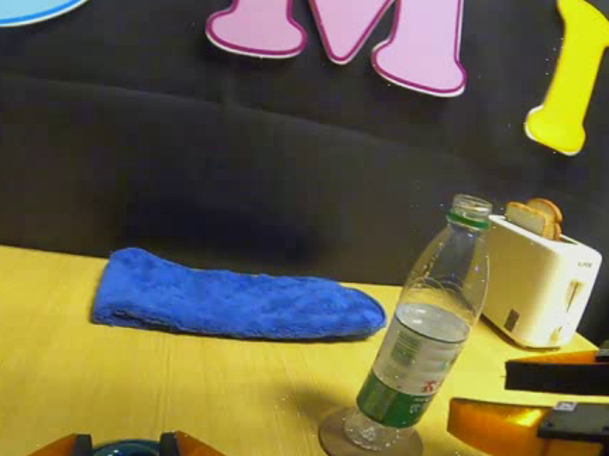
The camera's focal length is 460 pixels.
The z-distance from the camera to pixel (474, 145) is 618 mm.
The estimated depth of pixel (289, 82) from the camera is 511 mm.
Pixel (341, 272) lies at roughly 670 mm from the camera.
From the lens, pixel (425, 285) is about 287 mm away.
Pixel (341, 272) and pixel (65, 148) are 430 mm apart.
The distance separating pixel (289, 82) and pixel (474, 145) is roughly 291 mm.
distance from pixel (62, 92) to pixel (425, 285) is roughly 439 mm
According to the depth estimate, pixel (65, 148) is 477 mm from the camera.
